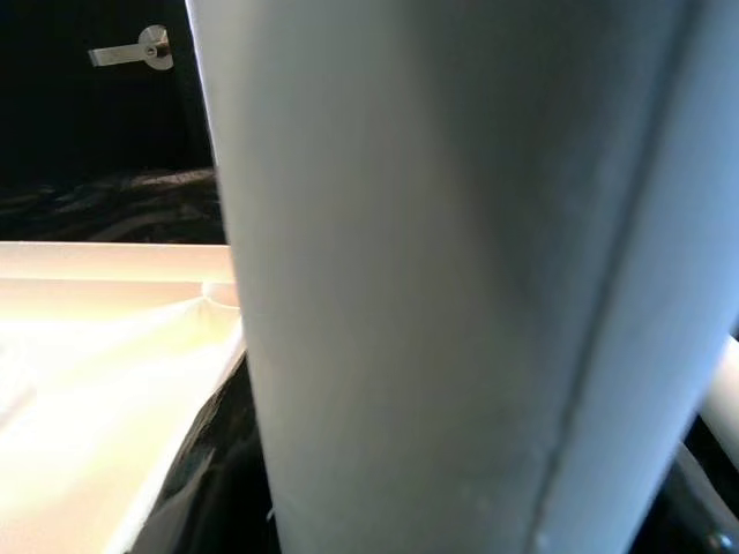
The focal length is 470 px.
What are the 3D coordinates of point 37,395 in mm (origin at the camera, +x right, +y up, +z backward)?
(-172, -66, -240)

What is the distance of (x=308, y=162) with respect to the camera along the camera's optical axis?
4.6 centimetres

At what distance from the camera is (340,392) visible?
5.4 cm

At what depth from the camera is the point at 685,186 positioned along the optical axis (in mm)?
44

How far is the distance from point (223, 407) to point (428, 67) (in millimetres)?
53

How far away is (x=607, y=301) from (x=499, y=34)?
28 millimetres

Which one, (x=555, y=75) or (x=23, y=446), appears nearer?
(x=555, y=75)

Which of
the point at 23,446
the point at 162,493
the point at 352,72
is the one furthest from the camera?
the point at 23,446

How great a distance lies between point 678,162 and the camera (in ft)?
0.139

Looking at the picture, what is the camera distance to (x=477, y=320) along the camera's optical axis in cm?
4.7

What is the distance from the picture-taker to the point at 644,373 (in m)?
0.053

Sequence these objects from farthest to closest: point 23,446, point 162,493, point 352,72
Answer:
1. point 23,446
2. point 162,493
3. point 352,72

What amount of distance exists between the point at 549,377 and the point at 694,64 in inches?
1.27

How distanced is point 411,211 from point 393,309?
11 millimetres

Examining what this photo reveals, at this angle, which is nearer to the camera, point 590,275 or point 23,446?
point 590,275

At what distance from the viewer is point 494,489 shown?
0.188ft

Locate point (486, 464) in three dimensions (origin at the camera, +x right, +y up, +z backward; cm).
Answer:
(1.4, -2.3, -5.5)

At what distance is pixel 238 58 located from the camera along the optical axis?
70 mm

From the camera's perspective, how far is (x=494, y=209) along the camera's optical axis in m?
0.043

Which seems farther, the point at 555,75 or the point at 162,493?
the point at 162,493

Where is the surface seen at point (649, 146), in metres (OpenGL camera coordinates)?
(0.025, 0.011, -0.041)

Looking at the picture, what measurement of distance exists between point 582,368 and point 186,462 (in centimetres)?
5.1
